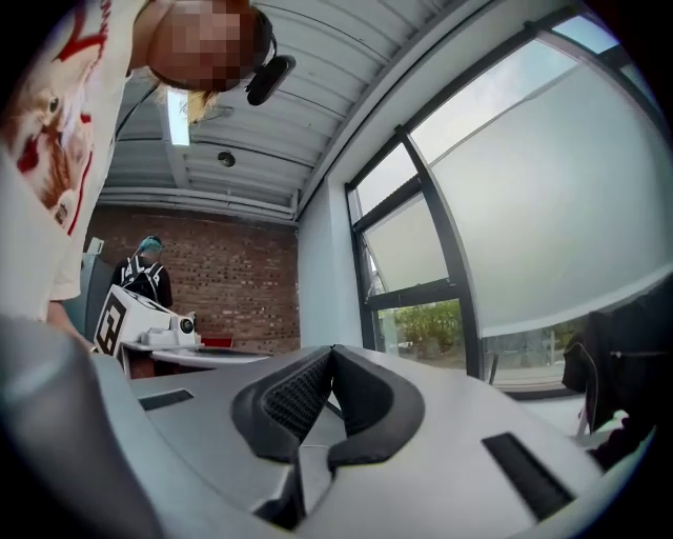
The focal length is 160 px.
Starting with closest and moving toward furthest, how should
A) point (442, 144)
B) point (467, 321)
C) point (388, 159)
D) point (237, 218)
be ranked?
point (467, 321) < point (442, 144) < point (388, 159) < point (237, 218)

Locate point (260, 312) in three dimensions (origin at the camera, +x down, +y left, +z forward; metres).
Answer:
(0.675, 1.048, 2.109)

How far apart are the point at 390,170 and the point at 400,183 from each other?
24.6 cm

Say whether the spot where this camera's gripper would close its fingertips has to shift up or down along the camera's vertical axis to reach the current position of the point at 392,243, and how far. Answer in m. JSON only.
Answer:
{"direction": "up", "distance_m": 0.247}

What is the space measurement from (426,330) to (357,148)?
6.288 ft

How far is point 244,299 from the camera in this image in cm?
205.1

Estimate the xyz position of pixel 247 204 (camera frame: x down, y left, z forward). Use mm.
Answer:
(-927, 1321, 2190)

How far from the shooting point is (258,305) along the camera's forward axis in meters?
2.12

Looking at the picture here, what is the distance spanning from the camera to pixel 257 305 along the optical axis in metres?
2.11

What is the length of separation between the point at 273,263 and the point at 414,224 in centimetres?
206.1

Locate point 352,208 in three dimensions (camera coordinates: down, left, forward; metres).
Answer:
(-0.699, -0.240, 1.913)

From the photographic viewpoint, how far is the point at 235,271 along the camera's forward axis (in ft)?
6.89

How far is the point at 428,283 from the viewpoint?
99.8 cm

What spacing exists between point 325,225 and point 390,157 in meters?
1.06

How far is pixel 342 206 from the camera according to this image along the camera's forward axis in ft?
6.23

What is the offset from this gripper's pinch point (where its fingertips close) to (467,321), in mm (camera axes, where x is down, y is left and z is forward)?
(266, -759, 603)

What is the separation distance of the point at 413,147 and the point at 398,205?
546 mm

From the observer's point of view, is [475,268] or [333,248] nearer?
[475,268]

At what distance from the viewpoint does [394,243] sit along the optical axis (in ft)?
4.51

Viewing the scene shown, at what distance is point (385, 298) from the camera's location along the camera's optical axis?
1.33 m

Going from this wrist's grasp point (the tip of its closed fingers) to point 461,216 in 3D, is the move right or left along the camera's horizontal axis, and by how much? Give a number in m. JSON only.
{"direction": "right", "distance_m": 0.854}

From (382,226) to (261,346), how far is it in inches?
85.26

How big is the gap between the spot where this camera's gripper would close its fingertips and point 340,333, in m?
1.40

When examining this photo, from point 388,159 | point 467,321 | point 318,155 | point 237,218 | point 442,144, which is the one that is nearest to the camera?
point 467,321

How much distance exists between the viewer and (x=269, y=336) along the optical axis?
2.06 metres

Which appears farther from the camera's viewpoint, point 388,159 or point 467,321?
point 388,159

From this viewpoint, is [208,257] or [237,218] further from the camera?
[237,218]
